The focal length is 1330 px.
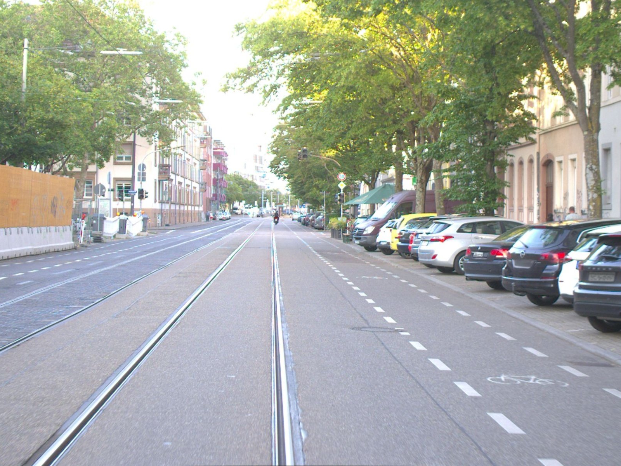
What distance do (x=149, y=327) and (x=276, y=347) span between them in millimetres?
3194

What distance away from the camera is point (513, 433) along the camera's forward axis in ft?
32.2

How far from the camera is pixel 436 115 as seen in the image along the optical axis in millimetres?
46112

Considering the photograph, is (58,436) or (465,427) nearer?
(58,436)

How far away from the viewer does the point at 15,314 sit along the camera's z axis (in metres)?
20.3

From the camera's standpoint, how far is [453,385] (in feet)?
41.4

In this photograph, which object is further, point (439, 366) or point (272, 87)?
point (272, 87)

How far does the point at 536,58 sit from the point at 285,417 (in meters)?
20.4

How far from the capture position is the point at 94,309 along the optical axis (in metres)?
21.5

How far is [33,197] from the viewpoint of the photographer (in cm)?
4538

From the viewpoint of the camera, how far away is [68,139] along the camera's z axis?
68.0 m

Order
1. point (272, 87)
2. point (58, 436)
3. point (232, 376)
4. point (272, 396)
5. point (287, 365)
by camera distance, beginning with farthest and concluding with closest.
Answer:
point (272, 87)
point (287, 365)
point (232, 376)
point (272, 396)
point (58, 436)

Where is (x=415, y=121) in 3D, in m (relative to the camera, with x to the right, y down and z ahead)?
(4.17, -4.41, 53.10)

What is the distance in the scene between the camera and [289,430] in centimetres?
967

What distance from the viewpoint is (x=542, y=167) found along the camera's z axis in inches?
2176

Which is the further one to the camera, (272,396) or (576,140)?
(576,140)

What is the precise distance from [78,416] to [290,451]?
6.51 ft

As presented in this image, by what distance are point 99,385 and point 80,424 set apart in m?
2.24

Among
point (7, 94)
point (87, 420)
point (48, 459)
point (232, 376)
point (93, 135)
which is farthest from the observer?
point (93, 135)

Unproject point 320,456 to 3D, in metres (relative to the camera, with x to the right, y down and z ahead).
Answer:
(0.06, 1.41, 8.44)

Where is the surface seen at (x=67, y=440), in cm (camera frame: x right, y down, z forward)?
(-164, 140, 898)

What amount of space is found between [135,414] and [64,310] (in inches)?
451

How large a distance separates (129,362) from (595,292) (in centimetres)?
693
